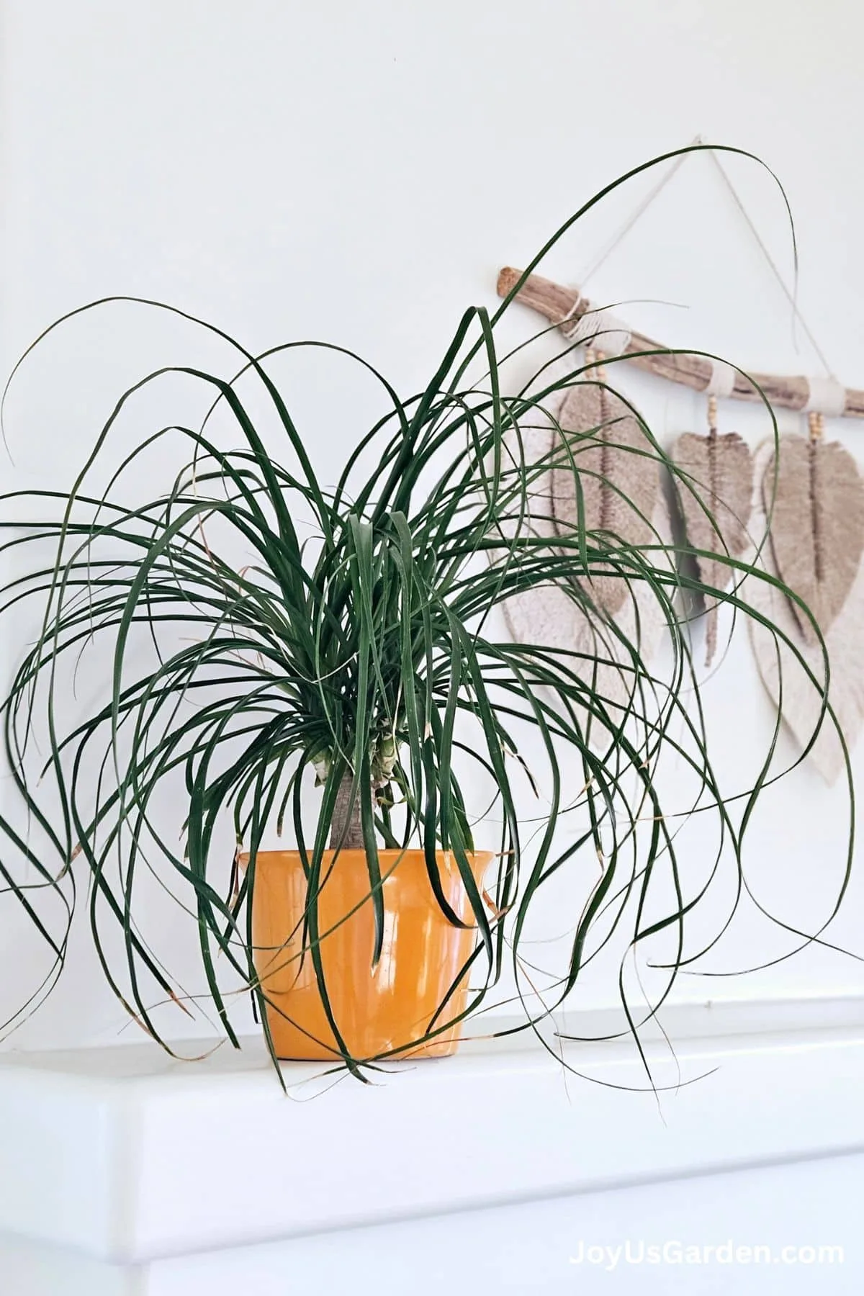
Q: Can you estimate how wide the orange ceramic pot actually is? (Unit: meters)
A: 0.14 meters
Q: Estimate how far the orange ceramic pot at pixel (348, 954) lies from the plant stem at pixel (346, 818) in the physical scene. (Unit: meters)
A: 0.09 meters
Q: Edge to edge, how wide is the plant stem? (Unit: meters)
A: 0.02 meters
